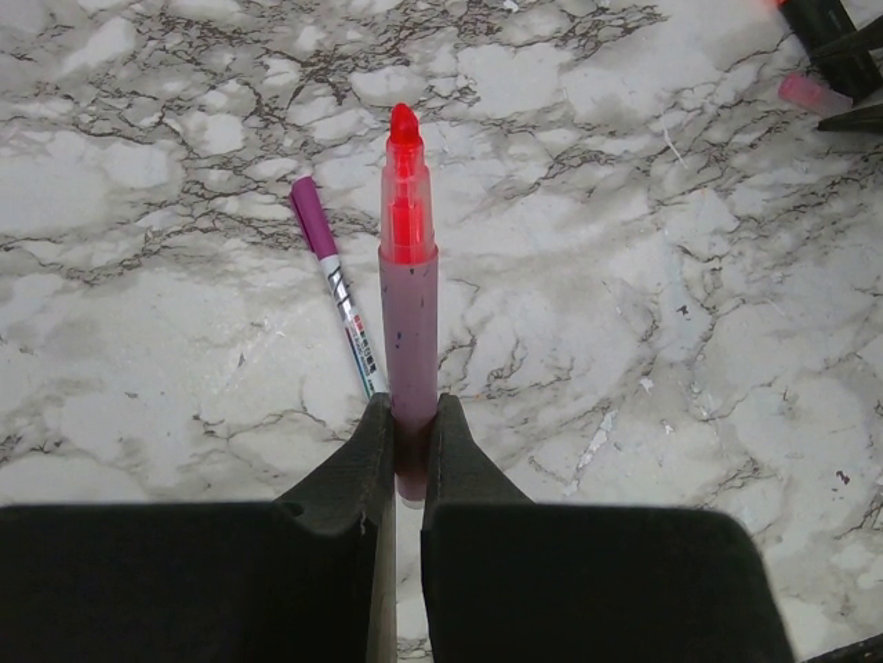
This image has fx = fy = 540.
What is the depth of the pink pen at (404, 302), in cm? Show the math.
True size ≈ 1.0 cm
Endpoints: (382, 302), (436, 302)
Apparent size = 436 − 382 = 54 px
Depth = focal length × true size ÷ apparent size = 540 × 1.0 ÷ 54 = 10.0 cm
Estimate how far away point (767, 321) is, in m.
0.310
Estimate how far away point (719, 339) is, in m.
0.306
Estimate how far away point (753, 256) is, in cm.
31.1
